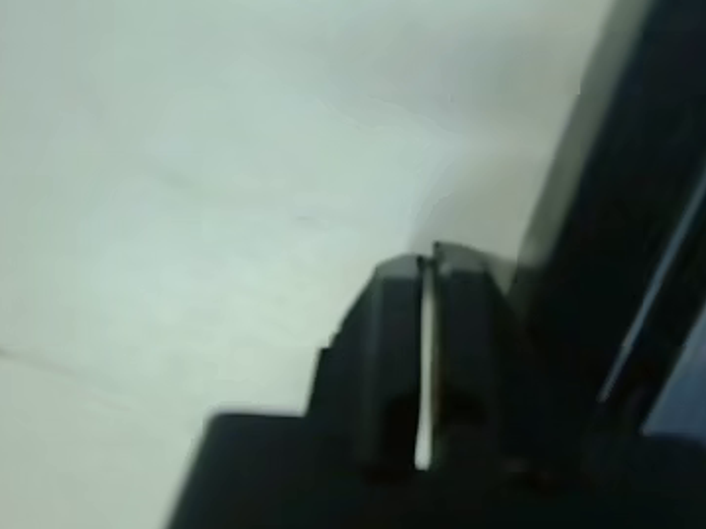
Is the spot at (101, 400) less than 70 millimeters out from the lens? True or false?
False
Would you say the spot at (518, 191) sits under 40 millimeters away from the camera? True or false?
False
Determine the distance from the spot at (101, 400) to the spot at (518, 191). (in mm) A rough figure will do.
105
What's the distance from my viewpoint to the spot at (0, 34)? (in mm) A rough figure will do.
118
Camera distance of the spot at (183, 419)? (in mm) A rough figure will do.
137
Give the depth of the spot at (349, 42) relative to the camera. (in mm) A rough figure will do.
105
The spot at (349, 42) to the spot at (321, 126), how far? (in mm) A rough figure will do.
15
